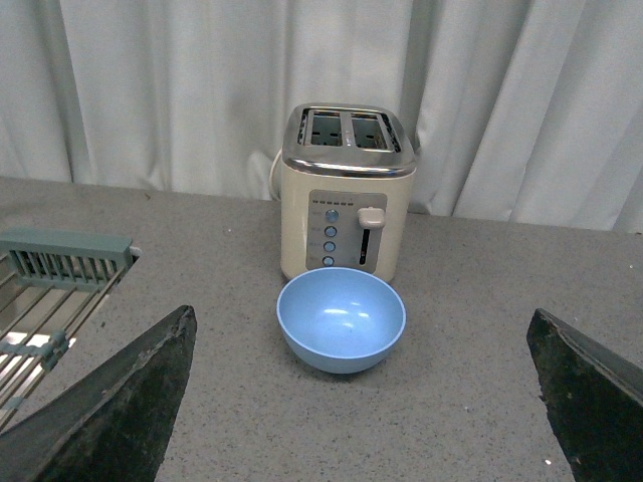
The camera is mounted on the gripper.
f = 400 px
The separation between the fingertips and the toaster measures 0.332 meters.
